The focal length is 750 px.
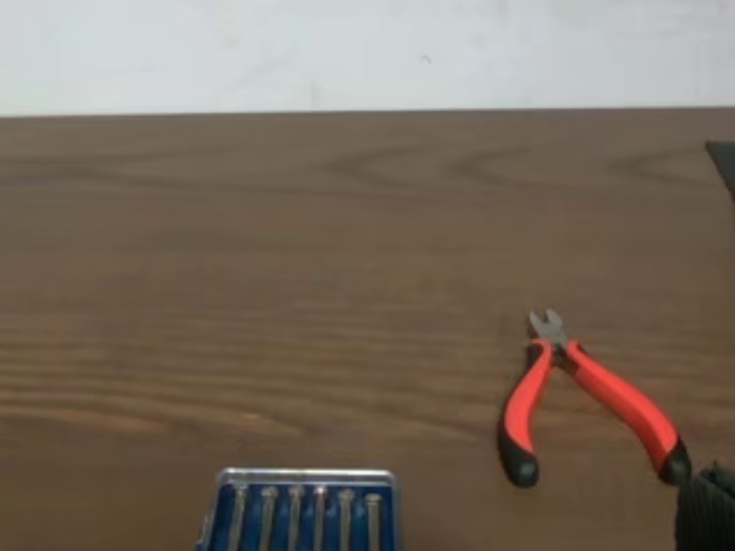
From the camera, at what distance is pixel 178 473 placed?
12.16 inches

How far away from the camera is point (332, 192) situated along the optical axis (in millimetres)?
505

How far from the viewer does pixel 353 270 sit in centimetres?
42.9

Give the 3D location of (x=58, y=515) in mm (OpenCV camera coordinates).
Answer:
(-123, 95, 293)

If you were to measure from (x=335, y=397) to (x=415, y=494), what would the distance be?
2.49 inches

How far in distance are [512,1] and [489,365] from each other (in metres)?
0.32

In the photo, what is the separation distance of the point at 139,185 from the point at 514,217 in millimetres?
258

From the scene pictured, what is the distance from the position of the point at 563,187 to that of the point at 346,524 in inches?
11.91

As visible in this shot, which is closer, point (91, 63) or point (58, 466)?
point (58, 466)

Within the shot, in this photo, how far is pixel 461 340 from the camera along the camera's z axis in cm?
37.8

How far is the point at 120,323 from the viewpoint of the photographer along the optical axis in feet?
1.29

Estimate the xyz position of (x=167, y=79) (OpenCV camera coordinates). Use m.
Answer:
(-0.166, -0.162, 0.603)

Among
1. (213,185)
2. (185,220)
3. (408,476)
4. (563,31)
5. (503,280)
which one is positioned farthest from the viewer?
(563,31)

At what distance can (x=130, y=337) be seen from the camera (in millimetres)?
383

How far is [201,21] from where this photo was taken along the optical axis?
1.886 ft

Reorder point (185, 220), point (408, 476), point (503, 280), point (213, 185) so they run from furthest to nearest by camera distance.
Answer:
point (213, 185) > point (185, 220) > point (503, 280) > point (408, 476)

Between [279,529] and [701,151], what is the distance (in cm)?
41.8

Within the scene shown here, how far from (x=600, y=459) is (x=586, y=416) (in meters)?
0.03

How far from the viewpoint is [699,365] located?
1.184 feet

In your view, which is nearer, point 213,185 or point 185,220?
point 185,220

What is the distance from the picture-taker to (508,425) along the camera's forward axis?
31.6cm

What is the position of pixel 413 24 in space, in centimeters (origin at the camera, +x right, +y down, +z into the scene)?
(3.5, -19.4, 57.1)

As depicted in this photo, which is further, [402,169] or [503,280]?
[402,169]
